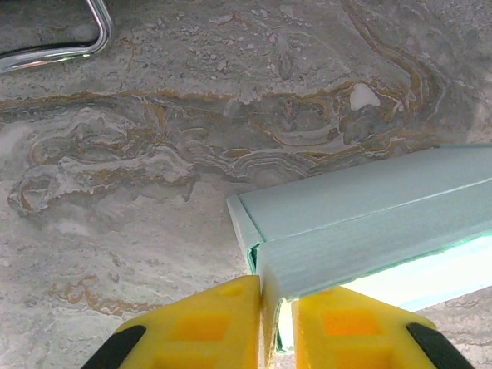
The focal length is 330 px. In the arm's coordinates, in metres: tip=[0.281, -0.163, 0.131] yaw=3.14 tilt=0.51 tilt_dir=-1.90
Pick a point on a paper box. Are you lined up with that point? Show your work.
Paper box: pixel (391, 211)
Where the gripper would land: (274, 292)
Error right in the image ≈ 0.043 m
Error up in the image ≈ 0.021 m
Image right, in the arm's axes = (cos(yaw), sin(yaw)) = (cos(3.14), sin(3.14)) = (-1.000, 0.002)
Image up, in the arm's axes = (-sin(yaw), cos(yaw)) = (-0.002, -1.000)
Move = error right × image right + error up × image up = 0.043 × (-1.000, 0.002) + 0.021 × (-0.002, -1.000) = (-0.043, -0.021) m
Target = tip + move = (0.281, -0.163) + (-0.043, -0.021) = (0.238, -0.184) m
Distance to move = √((-0.043)² + (-0.021)²) = 0.048 m
Lined up (within 0.02 m)? 0.048 ≥ 0.02, so no
